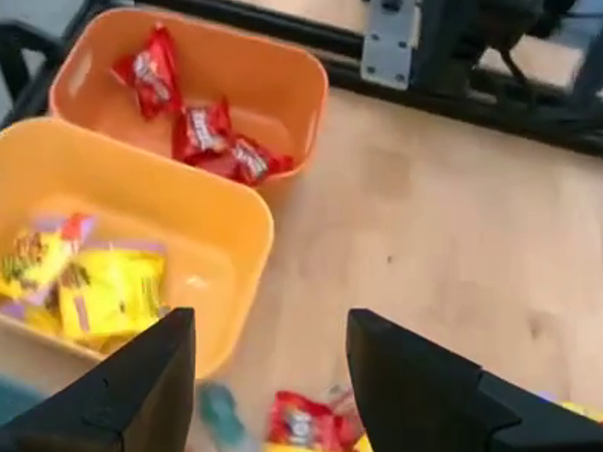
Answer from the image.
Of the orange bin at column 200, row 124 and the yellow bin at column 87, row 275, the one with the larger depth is the orange bin.
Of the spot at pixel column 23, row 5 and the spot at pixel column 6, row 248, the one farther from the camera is the spot at pixel column 23, row 5.
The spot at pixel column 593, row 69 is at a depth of 20.0 centimeters.
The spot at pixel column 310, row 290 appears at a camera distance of 40.4 centimeters.
